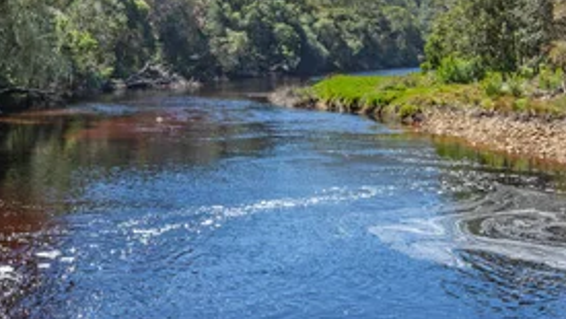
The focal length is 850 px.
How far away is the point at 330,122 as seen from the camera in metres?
53.1

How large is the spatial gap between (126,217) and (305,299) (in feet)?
26.4

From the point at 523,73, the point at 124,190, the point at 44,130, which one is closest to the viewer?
the point at 124,190

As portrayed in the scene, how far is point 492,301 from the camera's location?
1737cm

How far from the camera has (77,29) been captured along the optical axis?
68183mm

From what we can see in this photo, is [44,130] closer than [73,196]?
No

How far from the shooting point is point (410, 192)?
29.0 meters

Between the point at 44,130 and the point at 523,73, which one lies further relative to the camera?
the point at 523,73

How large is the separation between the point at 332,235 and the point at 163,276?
604 centimetres

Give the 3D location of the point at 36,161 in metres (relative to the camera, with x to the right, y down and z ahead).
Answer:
(-9.95, 0.13, 33.37)

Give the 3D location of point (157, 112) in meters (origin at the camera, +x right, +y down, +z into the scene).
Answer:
(-8.55, -3.20, 57.27)

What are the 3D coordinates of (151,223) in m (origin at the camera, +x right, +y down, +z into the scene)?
(-3.56, 1.73, 22.85)

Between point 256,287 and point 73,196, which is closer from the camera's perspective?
point 256,287

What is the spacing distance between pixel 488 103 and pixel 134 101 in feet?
94.1

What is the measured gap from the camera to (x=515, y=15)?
5947cm

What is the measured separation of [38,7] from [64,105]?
2407cm

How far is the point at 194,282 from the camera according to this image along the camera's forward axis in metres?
17.6

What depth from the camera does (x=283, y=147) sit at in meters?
40.1

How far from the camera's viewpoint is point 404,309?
16.6 m

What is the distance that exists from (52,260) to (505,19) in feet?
161

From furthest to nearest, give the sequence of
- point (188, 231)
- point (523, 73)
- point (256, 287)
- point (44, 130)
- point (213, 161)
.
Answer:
point (523, 73) → point (44, 130) → point (213, 161) → point (188, 231) → point (256, 287)

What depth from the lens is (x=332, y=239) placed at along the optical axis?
2214 centimetres

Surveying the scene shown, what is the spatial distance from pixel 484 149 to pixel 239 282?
25668 mm
